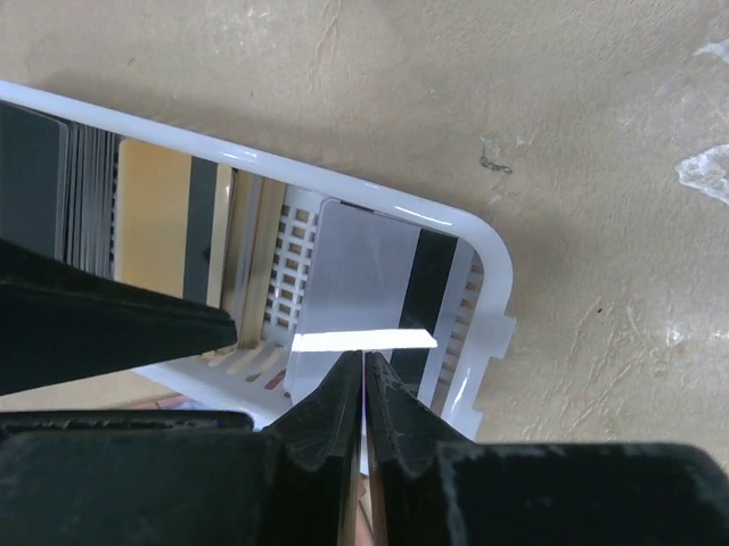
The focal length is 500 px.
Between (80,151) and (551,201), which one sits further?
(80,151)

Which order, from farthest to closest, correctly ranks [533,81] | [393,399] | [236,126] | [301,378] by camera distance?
[236,126]
[301,378]
[533,81]
[393,399]

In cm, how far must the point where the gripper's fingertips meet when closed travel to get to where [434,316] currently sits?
3.6

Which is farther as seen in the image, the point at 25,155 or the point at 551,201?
the point at 25,155

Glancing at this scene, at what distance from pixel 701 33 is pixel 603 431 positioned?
0.471 feet

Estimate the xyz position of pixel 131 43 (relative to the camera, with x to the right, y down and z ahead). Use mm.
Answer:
(-108, -106, 229)

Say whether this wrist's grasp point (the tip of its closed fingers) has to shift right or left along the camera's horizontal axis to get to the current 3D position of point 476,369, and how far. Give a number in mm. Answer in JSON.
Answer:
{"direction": "right", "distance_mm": 38}

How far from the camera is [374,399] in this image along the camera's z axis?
0.10 meters

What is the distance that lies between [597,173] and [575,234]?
2.3 cm

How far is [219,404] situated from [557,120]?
17.1 centimetres

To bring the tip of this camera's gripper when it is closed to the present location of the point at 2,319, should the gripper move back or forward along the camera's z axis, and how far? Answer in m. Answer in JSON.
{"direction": "back", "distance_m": 0.028}

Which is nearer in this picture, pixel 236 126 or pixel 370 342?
pixel 370 342

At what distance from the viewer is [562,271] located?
0.605ft

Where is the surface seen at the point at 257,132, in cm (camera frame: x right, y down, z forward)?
(-4.6, -6.1, 21.6)

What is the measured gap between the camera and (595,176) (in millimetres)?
173

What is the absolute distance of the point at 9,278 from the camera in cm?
11.3

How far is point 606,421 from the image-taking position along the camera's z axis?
190 mm

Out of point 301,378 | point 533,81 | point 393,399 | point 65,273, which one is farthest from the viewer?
point 301,378

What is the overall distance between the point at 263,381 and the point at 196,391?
0.03 metres

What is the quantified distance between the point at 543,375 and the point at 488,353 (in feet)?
0.16

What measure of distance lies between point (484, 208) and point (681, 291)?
75 millimetres

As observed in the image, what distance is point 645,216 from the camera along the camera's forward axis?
0.17m

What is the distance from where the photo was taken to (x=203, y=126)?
0.23m

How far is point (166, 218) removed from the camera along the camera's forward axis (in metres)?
0.21

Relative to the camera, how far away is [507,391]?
0.20 meters

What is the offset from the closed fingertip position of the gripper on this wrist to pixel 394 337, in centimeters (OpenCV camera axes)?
(1.2, -0.5, 2.9)

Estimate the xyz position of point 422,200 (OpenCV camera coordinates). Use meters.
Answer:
(0.018, -0.023, 0.157)
